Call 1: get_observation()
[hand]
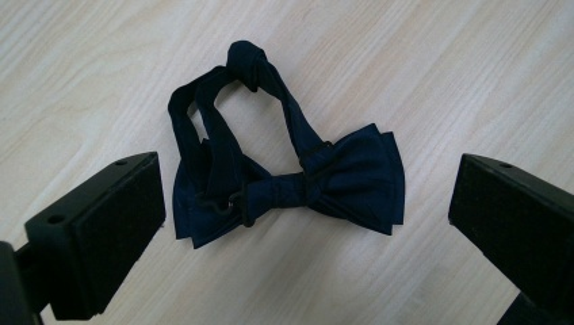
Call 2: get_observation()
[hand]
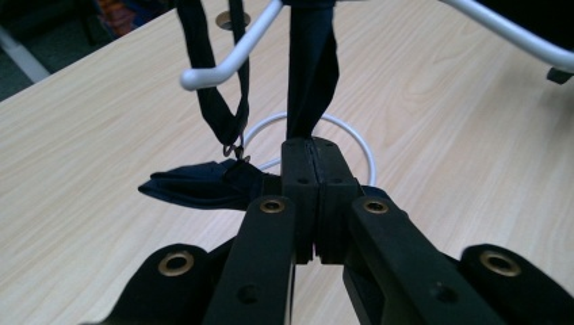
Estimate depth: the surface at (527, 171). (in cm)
29.9 centimeters
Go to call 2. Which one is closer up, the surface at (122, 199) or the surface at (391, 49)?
The surface at (122, 199)
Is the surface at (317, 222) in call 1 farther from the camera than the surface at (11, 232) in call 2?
No
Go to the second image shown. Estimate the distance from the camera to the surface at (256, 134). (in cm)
31.1 centimeters
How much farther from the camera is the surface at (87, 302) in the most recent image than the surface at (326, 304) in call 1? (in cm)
7.2 centimeters
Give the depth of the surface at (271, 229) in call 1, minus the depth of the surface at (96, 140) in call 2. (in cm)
-14.7 centimeters
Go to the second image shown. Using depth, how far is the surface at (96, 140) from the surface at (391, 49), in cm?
37.2 centimeters
